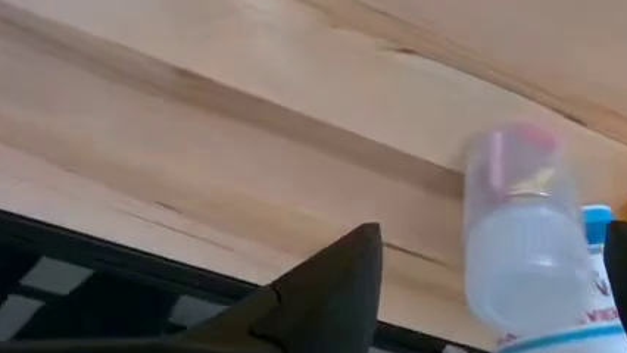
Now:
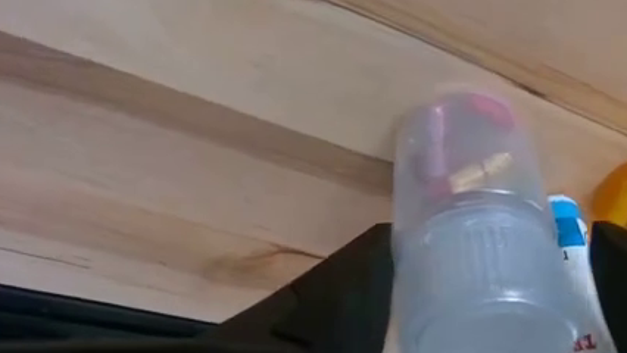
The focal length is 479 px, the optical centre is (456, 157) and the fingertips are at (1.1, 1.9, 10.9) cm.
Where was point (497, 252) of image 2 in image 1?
[540, 231]
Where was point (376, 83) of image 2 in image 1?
[454, 114]
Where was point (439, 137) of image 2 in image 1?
[498, 155]
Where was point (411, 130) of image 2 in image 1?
[477, 149]
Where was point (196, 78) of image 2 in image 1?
[326, 109]
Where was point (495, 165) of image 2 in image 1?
[540, 176]
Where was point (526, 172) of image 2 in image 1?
[567, 179]
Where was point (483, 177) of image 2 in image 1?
[531, 184]
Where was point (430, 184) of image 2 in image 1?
[491, 188]
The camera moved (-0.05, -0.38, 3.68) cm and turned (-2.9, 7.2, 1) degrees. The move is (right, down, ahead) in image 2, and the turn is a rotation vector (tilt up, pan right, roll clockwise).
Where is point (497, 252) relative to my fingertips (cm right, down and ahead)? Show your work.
Same point in image 1: (540, 231)
Lens distortion: small
With the camera's turn undone = (540, 231) rotated by (2.9, -7.2, -1) degrees = (480, 205)
Parallax in y = 205 - 252 = -47 px
Pixels from centre = 205 - 157 = 48 px
Depth = (focal length * move down - pixels from centre * move ahead) / parallax = (479 * (-0.38) - 48 * 3.68) / (-47) = (-182.02 - 176.64) / (-47) = -358.66 / (-47) = 7.6 cm
Right of the camera = (x - centre x) * depth / focal length = (497 - 456) * 7.6 / 479 = 0.7 cm
Down from the camera = (y - centre y) * depth / focal length = (252 - 157) * 7.6 / 479 = 1.5 cm
From the fingertips = (right, down, depth) - fingertips = (0.7, 1.5, 7.6) - (1.1, 1.9, 10.9) = (-0.4, -0.4, -3.3) cm
Between the fingers? maybe
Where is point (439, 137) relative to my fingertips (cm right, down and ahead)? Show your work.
Same point in image 1: (498, 155)
Lens distortion: small
With the camera's turn undone = (498, 155) rotated by (2.9, -7.2, -1) degrees = (437, 131)
Parallax in y = 131 - 137 = -6 px, too small to triangulate
Depth ≈ 10.6 cm
Right of the camera = (x - centre x) * depth / focal length = (439 - 456) * 10.6 / 479 = -0.4 cm
Down from the camera = (y - centre y) * depth / focal length = (137 - 157) * 10.6 / 479 = -0.4 cm
From the fingertips = (right, down, depth) - fingertips = (-0.4, -0.4, 10.6) - (1.1, 1.9, 10.9) = (-1.5, -2.3, -0.3) cm
Between the fingers? no
